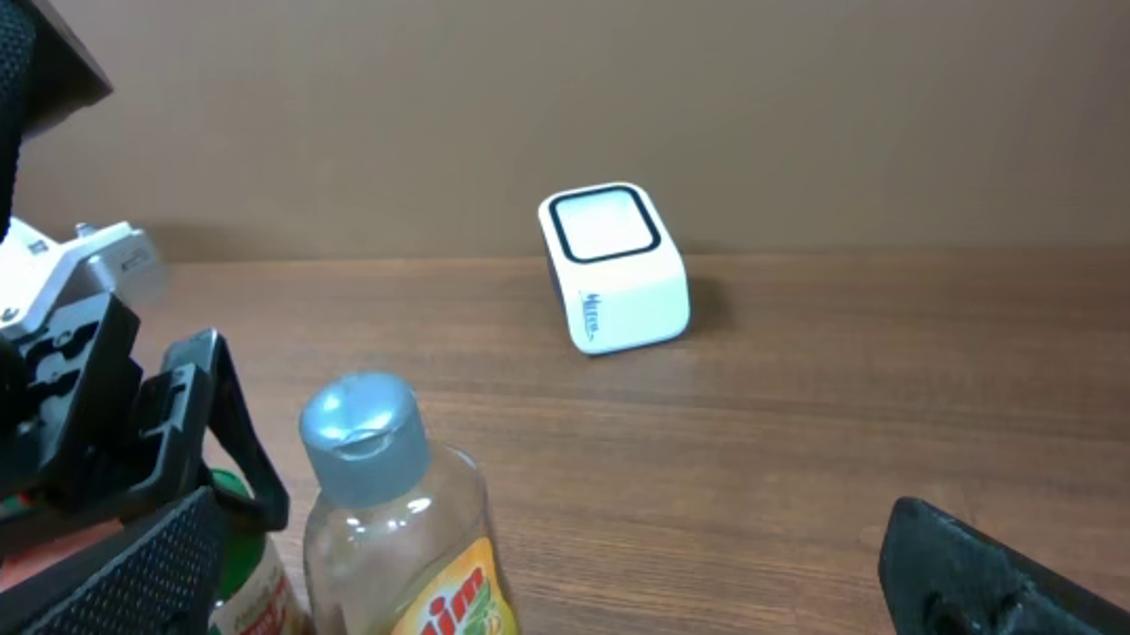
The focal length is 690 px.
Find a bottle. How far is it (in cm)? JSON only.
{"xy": [407, 587], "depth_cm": 18.6}
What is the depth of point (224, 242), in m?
0.787
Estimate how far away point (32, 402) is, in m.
0.192
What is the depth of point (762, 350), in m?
0.475
